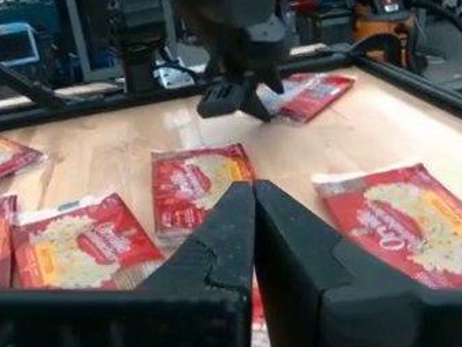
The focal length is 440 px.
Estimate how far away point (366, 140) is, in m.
0.504
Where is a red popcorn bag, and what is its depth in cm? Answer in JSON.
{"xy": [85, 248], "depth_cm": 36.2}
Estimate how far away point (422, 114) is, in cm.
54.7
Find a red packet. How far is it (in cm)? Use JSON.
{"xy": [399, 214], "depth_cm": 35.9}
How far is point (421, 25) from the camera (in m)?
3.254
